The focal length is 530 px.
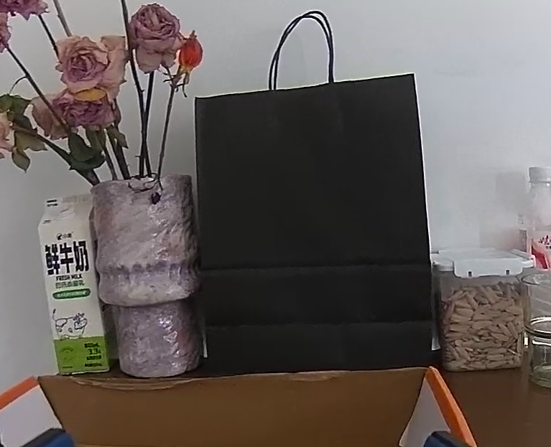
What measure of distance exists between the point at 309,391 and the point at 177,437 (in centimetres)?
11.9

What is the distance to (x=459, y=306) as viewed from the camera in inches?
22.07

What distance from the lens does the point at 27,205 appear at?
30.43 inches

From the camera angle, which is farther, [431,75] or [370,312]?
[431,75]

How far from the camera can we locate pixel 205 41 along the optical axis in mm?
704

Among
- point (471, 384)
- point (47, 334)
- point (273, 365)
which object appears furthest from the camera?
point (47, 334)

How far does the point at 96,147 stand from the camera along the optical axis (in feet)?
2.075

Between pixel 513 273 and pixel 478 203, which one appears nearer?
pixel 513 273

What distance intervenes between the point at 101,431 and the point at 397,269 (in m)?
0.342

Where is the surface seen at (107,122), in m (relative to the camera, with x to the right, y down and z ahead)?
(-0.182, -0.115, 0.562)

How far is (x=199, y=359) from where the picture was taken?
66.7 cm

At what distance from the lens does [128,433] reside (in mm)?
413

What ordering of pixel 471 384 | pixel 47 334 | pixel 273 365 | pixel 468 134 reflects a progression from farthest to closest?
pixel 47 334, pixel 468 134, pixel 273 365, pixel 471 384

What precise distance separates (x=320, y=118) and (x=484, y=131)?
22.6 cm

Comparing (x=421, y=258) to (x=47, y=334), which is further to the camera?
(x=47, y=334)

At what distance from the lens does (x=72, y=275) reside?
0.659 m

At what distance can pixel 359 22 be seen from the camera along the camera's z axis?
66.7 cm

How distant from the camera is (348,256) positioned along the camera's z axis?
0.578 metres

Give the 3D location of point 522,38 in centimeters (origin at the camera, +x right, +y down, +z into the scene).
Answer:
(32.6, -25.7, 63.0)

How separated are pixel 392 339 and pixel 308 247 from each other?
13.7 centimetres

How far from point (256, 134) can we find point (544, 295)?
36.8 centimetres

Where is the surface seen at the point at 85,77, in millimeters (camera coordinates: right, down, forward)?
(-194, -157, 520)

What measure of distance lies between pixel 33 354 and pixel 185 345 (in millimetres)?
318
